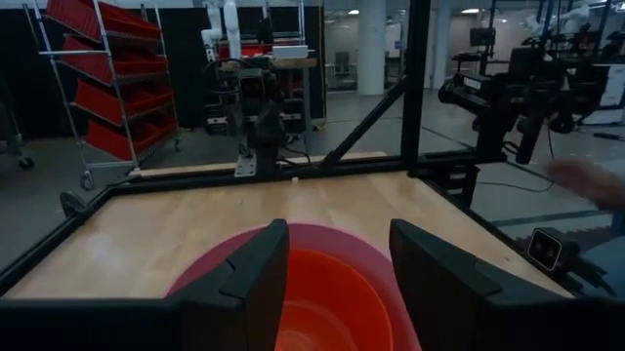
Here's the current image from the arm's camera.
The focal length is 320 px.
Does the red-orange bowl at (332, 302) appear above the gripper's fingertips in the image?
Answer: Nope.
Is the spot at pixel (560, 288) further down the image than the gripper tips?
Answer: Yep.
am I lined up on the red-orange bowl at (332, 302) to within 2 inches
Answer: Nope
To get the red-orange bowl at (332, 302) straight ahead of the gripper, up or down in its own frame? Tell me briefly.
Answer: You'd move down.
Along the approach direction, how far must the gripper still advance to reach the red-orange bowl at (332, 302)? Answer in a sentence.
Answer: In the gripper's forward direction, the gap from the tips to the red-orange bowl at (332, 302) measures 4.1 inches.
